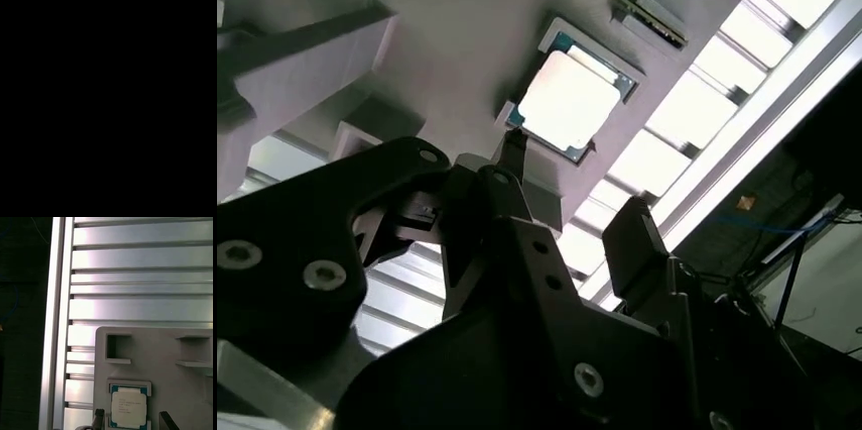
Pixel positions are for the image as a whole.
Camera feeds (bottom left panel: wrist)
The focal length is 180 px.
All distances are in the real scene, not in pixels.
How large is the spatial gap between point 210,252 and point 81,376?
25.8 centimetres

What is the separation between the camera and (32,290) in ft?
3.624

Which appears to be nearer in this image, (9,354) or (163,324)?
(163,324)

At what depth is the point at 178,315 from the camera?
0.257 m

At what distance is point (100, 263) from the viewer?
0.258 metres

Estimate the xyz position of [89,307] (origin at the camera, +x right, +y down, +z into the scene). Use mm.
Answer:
(-25, -23, 253)

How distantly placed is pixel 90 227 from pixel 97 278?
83 millimetres

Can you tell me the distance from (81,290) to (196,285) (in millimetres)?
166

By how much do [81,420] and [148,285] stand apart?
214 millimetres

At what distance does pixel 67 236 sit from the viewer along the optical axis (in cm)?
26.0

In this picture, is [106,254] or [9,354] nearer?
[106,254]

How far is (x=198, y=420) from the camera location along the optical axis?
237 mm

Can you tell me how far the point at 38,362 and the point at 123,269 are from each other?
99.3cm

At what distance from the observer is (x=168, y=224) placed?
0.264 m

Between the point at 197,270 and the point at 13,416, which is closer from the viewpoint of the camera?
the point at 197,270

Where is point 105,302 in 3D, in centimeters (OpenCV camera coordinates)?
(-0.1, -3.0, 25.3)

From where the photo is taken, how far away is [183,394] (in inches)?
9.44

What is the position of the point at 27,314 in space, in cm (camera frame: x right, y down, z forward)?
(-50.8, -5.9, 109.5)

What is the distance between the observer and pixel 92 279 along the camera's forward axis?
25.6cm

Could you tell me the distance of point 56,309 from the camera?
0.831 feet

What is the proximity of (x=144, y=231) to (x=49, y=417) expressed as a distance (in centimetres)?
30.4
